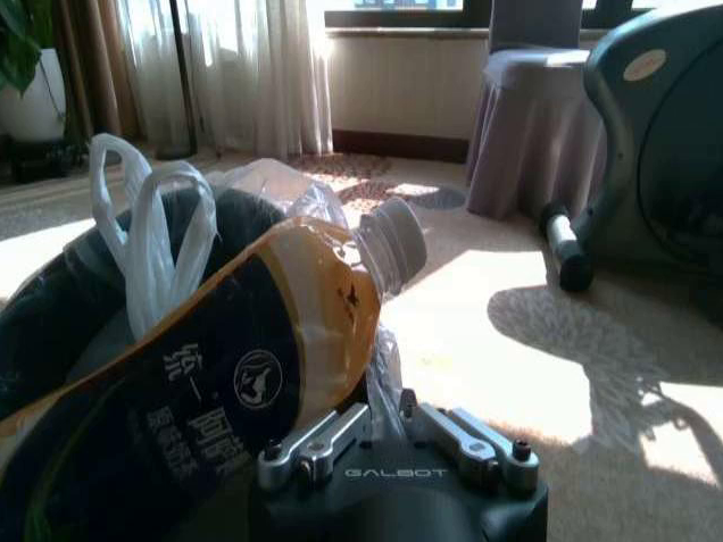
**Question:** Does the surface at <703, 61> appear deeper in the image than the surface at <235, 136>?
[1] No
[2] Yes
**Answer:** [1]

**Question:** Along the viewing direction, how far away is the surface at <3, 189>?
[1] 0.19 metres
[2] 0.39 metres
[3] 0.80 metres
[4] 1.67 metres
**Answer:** [4]

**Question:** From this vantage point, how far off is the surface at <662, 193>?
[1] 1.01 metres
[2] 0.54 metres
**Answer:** [1]

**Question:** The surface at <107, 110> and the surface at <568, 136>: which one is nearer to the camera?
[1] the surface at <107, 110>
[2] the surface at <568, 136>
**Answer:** [2]

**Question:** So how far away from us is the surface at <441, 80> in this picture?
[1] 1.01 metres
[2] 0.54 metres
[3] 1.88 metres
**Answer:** [3]

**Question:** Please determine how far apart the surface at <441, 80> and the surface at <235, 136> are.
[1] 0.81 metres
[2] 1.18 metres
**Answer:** [2]

